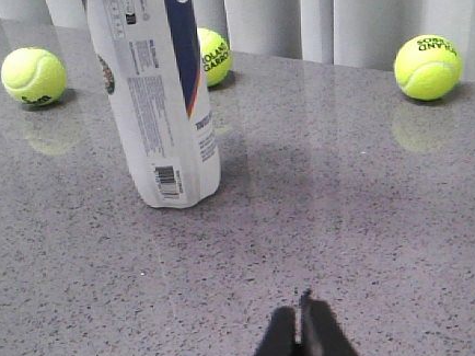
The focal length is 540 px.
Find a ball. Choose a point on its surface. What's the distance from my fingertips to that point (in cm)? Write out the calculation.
Where the fingertips would meet: pixel (305, 344), depth: about 11.7 cm
Ball: pixel (428, 66), depth: about 55.2 cm
Ahead = object depth - fingertip depth = 55.2 - 11.7 = 43.5 cm
Right of the fingertips: about 13.6 cm
Down from the fingertips: about -16.5 cm
Distance = sqrt(ahead^2 + right^2 + down^2) = sqrt(43.5^2 + 13.6^2 + (-16.5)^2) = 48.5 cm
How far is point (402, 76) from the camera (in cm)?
57.2
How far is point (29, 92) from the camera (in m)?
0.611
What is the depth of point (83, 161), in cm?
52.0
